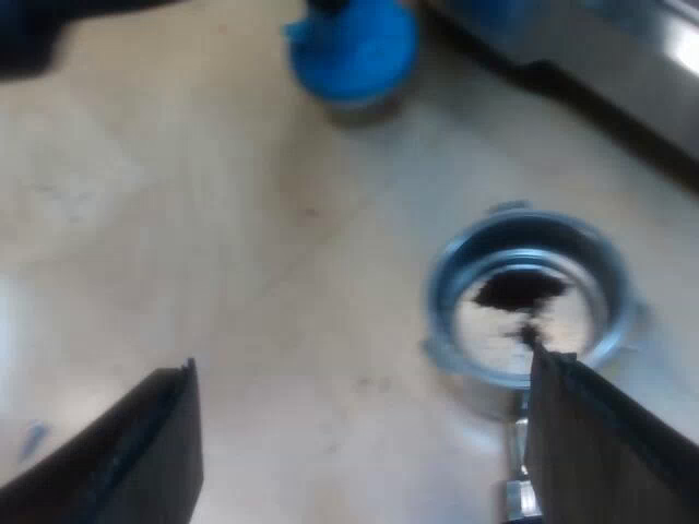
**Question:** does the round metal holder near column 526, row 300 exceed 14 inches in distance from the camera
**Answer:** no

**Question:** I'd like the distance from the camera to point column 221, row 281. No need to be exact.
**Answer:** ~0.26 metres

